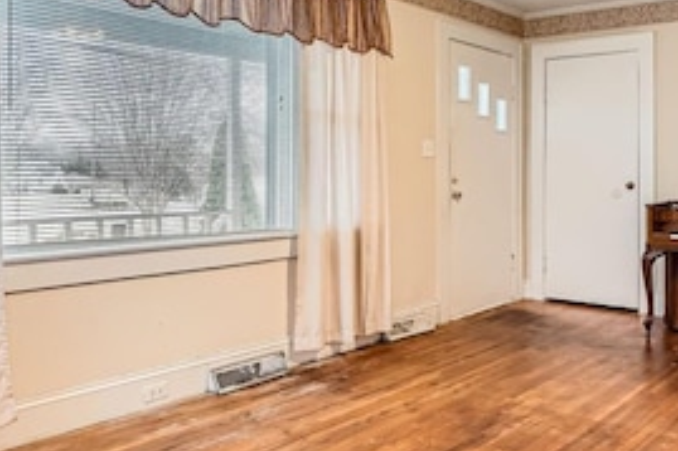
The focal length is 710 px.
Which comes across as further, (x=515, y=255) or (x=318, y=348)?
(x=515, y=255)

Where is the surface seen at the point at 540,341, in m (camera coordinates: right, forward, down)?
(1.26, 4.26, 0.71)

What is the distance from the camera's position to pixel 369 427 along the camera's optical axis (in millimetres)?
3015

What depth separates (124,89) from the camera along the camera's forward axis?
10.9 ft

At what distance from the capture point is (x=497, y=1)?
16.3 feet

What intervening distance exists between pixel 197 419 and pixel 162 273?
26.5 inches

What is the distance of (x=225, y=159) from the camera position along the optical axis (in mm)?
3729

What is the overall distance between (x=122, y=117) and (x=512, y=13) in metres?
3.20

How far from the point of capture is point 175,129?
352 centimetres

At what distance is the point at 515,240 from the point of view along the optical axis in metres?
5.43

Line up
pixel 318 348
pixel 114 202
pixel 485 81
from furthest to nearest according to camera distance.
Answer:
pixel 485 81
pixel 318 348
pixel 114 202

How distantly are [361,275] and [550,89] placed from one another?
90.9 inches

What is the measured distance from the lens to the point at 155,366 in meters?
3.42

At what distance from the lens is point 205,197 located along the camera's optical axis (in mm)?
3666

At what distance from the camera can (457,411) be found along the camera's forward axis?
313 centimetres

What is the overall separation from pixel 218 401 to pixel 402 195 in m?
1.69

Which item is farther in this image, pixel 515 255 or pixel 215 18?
pixel 515 255

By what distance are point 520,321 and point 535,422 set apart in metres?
1.91

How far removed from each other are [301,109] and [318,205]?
52cm

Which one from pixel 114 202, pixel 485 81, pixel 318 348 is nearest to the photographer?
pixel 114 202

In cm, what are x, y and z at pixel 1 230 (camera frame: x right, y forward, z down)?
(-123, 292, 1)

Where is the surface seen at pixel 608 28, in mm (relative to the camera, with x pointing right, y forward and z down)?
(2003, 4884, -1457)

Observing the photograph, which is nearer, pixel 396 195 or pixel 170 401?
pixel 170 401
